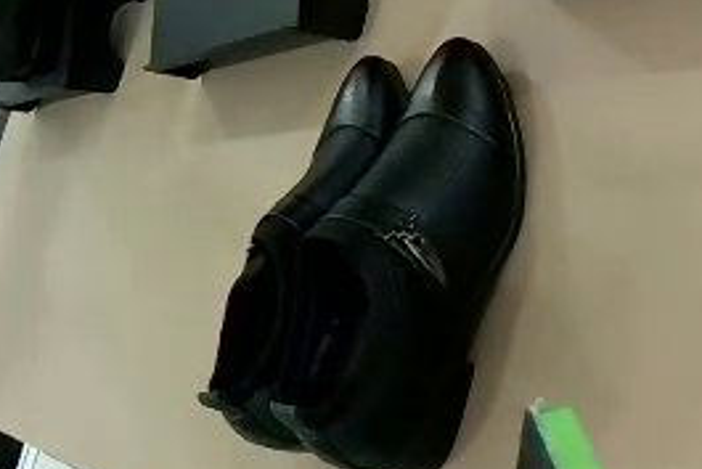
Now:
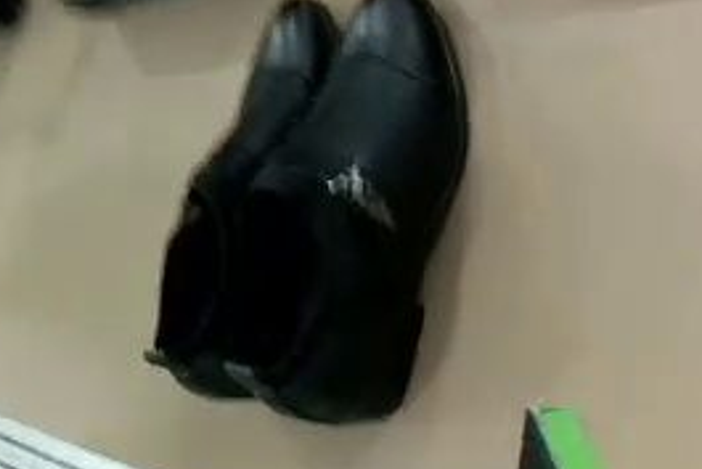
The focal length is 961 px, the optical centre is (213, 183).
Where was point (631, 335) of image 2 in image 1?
[673, 393]
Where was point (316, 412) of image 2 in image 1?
[360, 460]
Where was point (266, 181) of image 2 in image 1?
[323, 230]
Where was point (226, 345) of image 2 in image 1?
[273, 387]
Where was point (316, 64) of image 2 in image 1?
[384, 124]
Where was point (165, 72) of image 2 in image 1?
[247, 135]
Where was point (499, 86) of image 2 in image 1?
[559, 148]
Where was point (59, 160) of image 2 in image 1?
[142, 217]
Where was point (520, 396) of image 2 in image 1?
hidden
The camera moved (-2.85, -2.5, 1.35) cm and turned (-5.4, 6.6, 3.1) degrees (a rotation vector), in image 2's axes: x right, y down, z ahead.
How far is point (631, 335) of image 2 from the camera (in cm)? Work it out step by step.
Same point in image 1: (673, 393)
Lens distortion: too large to triangulate
Estimated depth ≈ 43.3 cm
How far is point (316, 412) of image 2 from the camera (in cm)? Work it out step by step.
Same point in image 1: (360, 460)
Lens distortion: too large to triangulate
Estimated depth ≈ 50.3 cm
